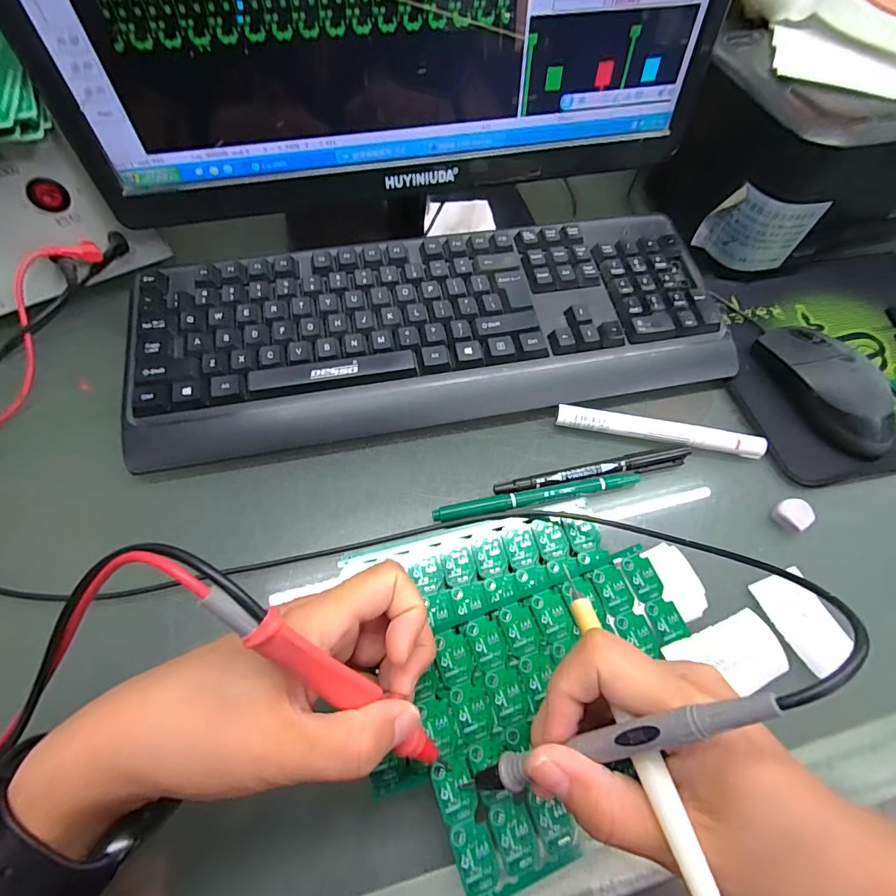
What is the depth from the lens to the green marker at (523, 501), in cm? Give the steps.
Opposite edges: (432, 518), (639, 476)
Real size across the line of sight ≈ 13.8 cm
Size in pixels = √((639 - 432)² + (518 - 476)²) = 211 px
Focal length ≈ 440 px
Distance = focal length × real size / size in pixels = 440 × 13.8 / 211 = 28.8 cm
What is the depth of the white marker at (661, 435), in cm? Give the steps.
Opposite edges: (557, 413), (767, 449)
Real size across the line of sight ≈ 15.2 cm
Size in pixels = √((767 - 557)² + (449 - 413)²) = 213 px
Distance = focal length × real size / size in pixels = 440 × 15.2 / 213 = 31.4 cm
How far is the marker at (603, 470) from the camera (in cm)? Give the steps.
Opposite edges: (492, 488), (690, 453)
Real size across the line of sight ≈ 13.6 cm
Size in pixels = √((690 - 492)² + (488 - 453)²) = 201 px
Distance = focal length × real size / size in pixels = 440 × 13.6 / 201 = 29.8 cm
